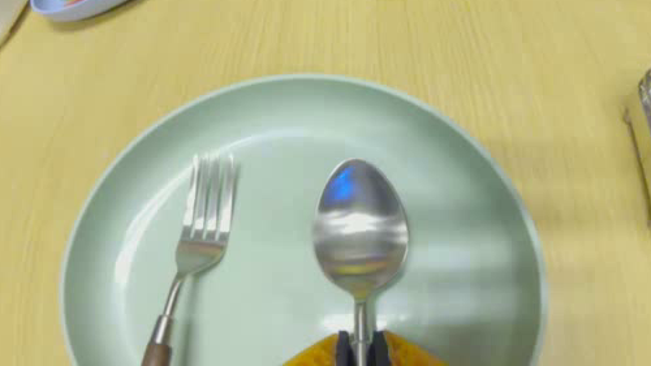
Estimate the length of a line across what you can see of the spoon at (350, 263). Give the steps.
Real span ~ 3.2 cm
Opposite edges: (315, 252), (394, 278)
Span in pixels = sqrt((394 - 315)**2 + (278 - 252)**2) = 83 px
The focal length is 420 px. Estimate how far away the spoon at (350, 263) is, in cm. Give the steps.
Depth = focal length * real span / span in pixels = 420 * 3.2 / 83 = 16.2 cm
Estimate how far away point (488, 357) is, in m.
0.133
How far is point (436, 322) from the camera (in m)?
0.148
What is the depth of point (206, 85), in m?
0.229
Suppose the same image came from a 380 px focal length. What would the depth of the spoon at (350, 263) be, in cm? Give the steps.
Depth = focal length * real span / span in pixels = 380 * 3.2 / 83 = 14.7 cm
